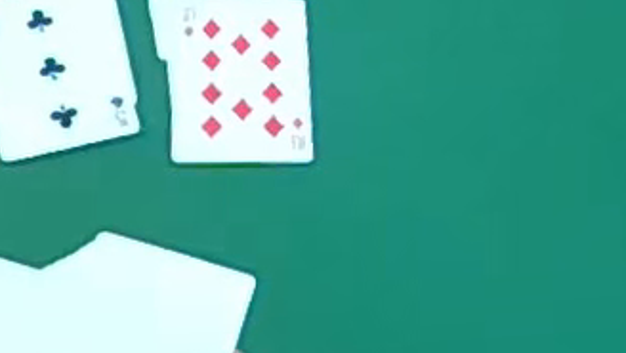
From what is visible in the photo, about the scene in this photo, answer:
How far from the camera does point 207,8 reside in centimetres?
54.2

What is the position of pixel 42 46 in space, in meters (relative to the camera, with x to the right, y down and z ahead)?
(-0.115, -0.055, 0.526)

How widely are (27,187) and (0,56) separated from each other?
2.68 inches

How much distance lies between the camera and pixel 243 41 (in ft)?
1.746

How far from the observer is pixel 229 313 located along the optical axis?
406mm

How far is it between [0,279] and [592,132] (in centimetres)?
25.8

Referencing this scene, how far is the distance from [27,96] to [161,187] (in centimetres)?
7.0

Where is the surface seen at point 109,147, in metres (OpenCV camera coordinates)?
(-0.082, -0.012, 0.499)

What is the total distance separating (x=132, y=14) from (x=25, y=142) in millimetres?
80

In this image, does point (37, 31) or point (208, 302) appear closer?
point (208, 302)

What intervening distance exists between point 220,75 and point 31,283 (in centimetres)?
14.9

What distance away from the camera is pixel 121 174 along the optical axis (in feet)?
1.627

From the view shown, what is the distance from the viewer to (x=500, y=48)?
54.7cm

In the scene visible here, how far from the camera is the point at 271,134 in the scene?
1.664 feet

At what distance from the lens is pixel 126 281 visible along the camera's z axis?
408 millimetres

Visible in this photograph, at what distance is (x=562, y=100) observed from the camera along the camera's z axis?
533 millimetres

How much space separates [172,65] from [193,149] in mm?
44

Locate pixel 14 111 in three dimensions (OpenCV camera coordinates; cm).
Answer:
(-12.3, -2.7, 50.5)

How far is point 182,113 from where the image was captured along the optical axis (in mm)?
510
